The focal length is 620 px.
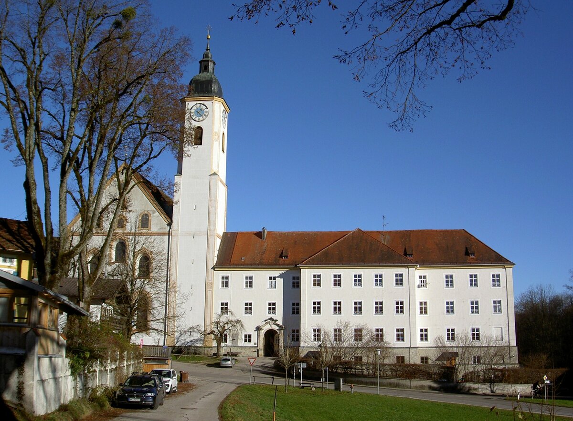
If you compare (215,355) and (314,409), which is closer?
(314,409)

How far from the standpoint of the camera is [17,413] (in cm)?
1468

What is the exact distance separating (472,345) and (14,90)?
42051 millimetres

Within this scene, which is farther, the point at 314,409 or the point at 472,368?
the point at 472,368

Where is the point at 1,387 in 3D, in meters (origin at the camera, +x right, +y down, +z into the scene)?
(-6.92, 4.31, 14.93)

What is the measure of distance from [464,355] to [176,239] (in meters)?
26.6

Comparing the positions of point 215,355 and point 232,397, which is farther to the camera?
point 215,355

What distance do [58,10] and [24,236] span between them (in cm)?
944

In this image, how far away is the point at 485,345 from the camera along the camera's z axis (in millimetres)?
50594

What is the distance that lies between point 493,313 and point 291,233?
20.0 meters

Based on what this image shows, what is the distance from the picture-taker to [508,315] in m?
51.7

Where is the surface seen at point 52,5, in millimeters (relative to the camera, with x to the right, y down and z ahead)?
(-7064, -6205, 18594)

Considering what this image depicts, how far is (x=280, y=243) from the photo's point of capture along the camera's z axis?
58656mm

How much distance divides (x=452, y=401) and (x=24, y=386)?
85.2ft

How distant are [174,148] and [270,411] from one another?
1109 cm

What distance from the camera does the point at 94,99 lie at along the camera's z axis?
66.4ft

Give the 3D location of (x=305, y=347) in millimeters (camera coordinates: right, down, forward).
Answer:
(1635, 11623, 52000)

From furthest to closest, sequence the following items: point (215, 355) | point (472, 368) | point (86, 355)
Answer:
point (215, 355) > point (472, 368) > point (86, 355)

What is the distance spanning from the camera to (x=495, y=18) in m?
7.37

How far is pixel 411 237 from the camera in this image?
57.6 metres

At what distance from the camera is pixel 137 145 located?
71.8 feet

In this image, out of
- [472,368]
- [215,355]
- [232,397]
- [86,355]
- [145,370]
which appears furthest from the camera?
[215,355]

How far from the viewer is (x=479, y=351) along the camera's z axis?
49781 mm
